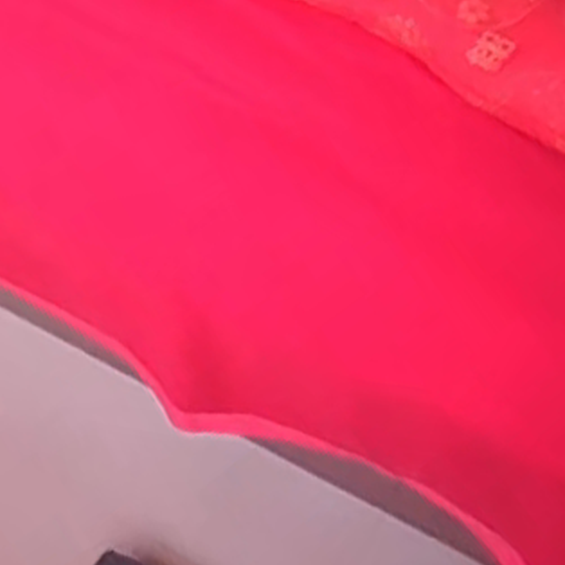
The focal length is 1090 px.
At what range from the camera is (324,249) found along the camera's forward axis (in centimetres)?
91.2

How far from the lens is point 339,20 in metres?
0.961

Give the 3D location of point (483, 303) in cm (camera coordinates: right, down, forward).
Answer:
(16.0, 1.7, 86.6)

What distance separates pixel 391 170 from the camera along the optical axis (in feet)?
2.933

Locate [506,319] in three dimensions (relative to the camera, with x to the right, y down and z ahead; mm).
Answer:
(178, 30, 861)

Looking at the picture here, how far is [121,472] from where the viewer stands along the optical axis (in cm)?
141.1

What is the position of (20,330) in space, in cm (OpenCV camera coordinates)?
(-33.5, 5.9, 147.1)

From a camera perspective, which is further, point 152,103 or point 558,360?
point 152,103

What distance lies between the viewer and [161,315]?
1.013 meters

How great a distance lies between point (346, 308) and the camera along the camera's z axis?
90.9 cm

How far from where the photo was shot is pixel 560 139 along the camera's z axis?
0.858m

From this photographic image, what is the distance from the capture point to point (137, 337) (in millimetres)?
1070

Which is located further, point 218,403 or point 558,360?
point 218,403

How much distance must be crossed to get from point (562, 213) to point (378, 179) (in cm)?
15.4

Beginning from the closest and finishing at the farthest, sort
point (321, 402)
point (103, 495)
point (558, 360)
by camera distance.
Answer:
point (558, 360) < point (321, 402) < point (103, 495)

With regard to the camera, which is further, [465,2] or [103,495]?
[103,495]

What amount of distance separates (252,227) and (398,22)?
0.221m

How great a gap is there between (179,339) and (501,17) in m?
0.408

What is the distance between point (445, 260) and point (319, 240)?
0.109 meters

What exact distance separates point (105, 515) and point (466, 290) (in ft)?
2.365

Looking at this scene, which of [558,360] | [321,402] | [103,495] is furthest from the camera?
[103,495]

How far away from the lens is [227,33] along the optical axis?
0.979 metres

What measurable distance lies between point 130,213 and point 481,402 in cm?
34.6
